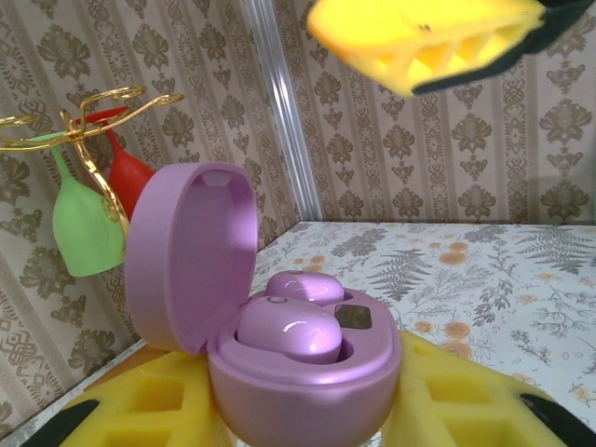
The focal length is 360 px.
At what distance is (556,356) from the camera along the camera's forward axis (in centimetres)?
36.0

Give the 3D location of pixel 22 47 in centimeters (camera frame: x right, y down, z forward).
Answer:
(-36.2, -23.0, 46.7)

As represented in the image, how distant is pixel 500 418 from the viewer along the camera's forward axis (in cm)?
5.5

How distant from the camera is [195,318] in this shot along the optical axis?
0.074 m

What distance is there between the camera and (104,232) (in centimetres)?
44.2

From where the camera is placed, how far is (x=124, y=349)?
0.574m

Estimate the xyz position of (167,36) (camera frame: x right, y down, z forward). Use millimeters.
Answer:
(-235, -328, 630)

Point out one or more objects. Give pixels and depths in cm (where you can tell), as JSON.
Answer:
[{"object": "lid", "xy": [191, 256], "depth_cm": 7.8}, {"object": "gold glass rack", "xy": [84, 102]}, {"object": "lilac charging case", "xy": [307, 400], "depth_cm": 5.6}]

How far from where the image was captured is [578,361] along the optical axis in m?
0.347

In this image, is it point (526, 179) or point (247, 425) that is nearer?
point (247, 425)

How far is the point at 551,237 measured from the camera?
1.855 feet

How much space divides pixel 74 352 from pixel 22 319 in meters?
0.085

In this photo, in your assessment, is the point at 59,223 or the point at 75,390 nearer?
the point at 59,223

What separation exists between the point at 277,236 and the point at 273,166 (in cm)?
16.5

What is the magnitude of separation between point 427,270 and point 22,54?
639 millimetres

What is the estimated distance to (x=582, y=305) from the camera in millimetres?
413

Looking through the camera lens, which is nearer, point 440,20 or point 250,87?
point 440,20

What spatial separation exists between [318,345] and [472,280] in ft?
1.670
